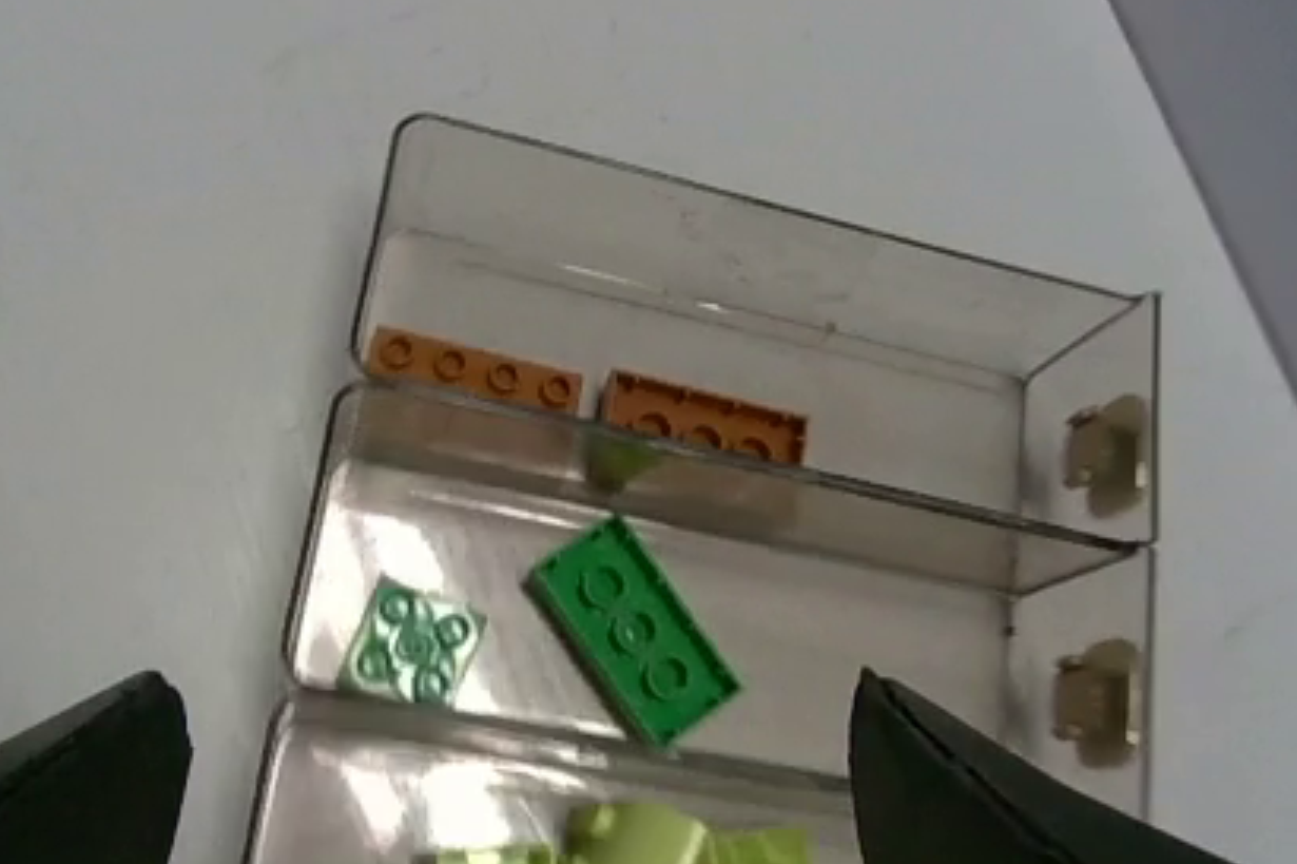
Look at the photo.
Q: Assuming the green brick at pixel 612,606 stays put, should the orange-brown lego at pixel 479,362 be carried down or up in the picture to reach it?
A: Down
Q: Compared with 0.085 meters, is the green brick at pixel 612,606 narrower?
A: Yes
